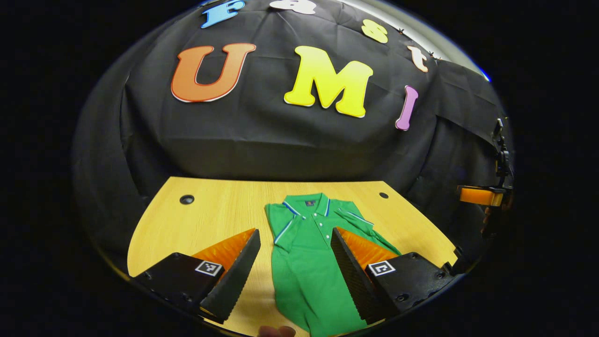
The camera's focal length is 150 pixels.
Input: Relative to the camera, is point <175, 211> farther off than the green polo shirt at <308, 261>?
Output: Yes.
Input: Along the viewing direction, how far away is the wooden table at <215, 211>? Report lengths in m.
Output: Approx. 0.384 m.
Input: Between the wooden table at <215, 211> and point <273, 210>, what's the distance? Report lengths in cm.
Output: Approx. 17.7 cm.
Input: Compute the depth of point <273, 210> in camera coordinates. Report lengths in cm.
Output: Approx. 42.8 cm.
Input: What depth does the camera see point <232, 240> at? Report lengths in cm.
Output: Approx. 10.6 cm.
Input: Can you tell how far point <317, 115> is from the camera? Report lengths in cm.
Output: Approx. 50.5 cm.
